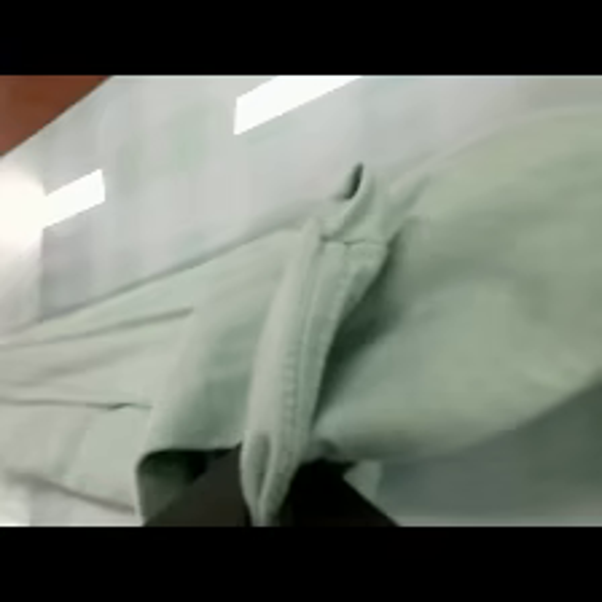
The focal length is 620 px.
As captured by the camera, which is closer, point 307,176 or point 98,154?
point 307,176

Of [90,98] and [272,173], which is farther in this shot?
[90,98]

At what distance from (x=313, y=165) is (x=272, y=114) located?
4.6cm

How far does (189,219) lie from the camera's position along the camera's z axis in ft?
1.213

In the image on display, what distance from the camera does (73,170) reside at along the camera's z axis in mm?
505

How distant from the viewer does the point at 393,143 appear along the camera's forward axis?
253 millimetres

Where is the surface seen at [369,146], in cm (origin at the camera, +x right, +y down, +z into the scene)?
(4.6, -8.0, 26.3)

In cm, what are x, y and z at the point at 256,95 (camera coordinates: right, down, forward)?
(-0.2, -12.7, 32.6)

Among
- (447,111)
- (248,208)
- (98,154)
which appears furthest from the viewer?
(98,154)

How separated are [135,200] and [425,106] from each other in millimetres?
236

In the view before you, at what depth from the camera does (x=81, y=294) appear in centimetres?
48.0

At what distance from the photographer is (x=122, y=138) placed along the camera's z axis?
1.455ft

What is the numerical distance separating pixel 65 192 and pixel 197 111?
0.192 meters

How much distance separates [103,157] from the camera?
0.464 m

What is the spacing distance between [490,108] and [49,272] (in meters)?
0.411

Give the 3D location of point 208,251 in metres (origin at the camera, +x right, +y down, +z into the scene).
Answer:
(-0.030, -0.048, 0.353)

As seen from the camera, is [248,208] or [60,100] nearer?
[248,208]

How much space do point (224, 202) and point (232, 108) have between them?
0.052 meters

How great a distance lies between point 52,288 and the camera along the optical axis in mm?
527

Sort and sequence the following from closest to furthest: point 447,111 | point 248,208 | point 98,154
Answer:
point 447,111 → point 248,208 → point 98,154

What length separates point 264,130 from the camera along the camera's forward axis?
320mm

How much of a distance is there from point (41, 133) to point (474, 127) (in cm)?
45.1

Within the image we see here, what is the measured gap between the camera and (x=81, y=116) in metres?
0.498
